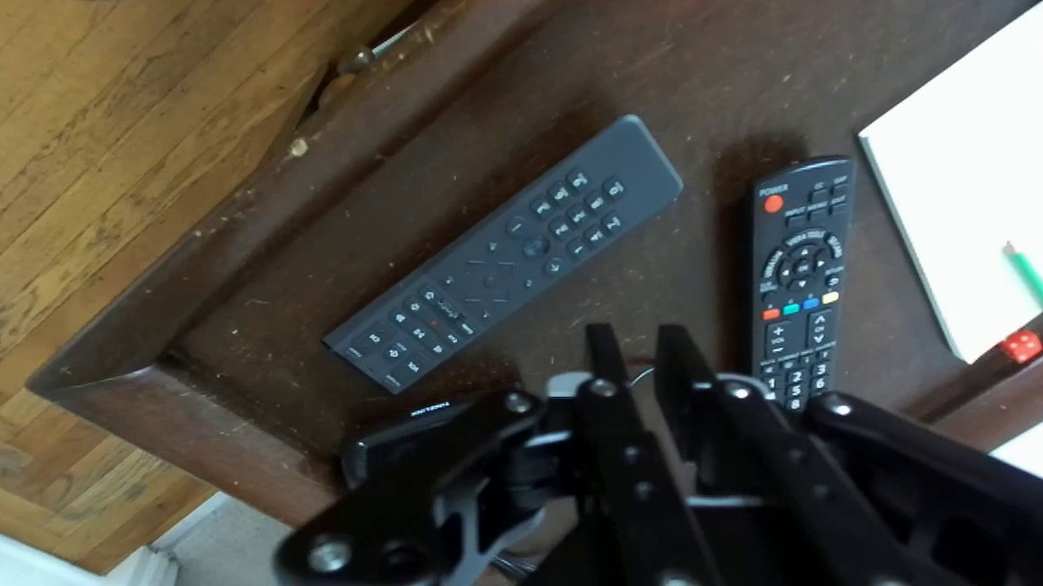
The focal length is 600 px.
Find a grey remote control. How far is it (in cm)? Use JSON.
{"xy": [504, 256], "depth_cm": 26.0}
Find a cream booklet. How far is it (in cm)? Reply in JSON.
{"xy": [961, 178], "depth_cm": 30.1}
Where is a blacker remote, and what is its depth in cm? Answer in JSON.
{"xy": [803, 268], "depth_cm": 28.7}
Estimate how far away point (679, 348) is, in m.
0.148
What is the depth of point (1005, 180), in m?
0.306
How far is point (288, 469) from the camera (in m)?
0.306
